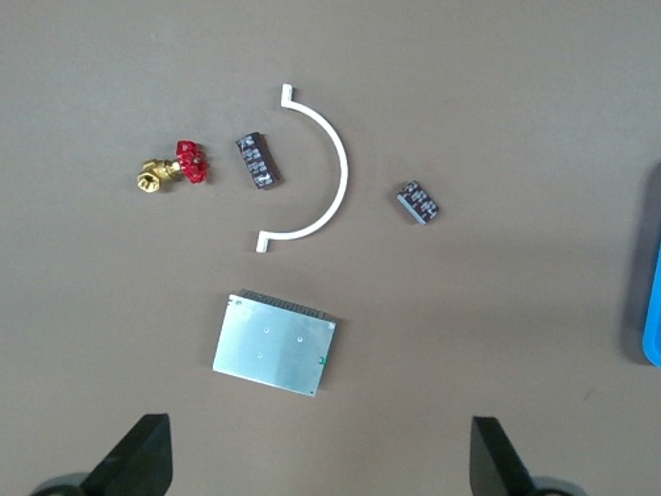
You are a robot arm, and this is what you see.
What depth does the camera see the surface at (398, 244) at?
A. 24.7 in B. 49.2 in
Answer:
A
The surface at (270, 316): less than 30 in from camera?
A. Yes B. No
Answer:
A
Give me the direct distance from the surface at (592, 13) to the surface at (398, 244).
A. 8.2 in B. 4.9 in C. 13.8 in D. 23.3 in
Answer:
C
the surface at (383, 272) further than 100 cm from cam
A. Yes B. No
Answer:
B
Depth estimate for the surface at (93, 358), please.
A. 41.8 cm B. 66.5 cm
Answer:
B
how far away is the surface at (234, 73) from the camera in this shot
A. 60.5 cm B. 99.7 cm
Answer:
A
